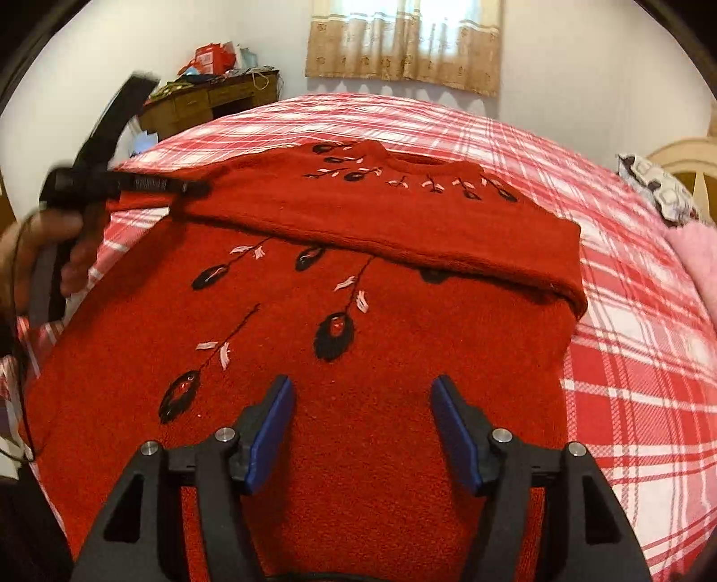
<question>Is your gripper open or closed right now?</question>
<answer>It is open.</answer>
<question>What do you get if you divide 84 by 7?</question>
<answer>Dividing 84 by 7 gives 12.</answer>
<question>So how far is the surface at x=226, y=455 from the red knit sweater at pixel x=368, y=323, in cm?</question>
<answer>9.6</answer>
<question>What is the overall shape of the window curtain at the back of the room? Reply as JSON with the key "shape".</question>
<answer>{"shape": "rectangular"}</answer>
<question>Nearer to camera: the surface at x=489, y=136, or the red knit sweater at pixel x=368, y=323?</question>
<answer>red knit sweater at pixel x=368, y=323</answer>
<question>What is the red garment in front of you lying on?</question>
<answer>The red garment is lying on a bed with a plaid cover.</answer>
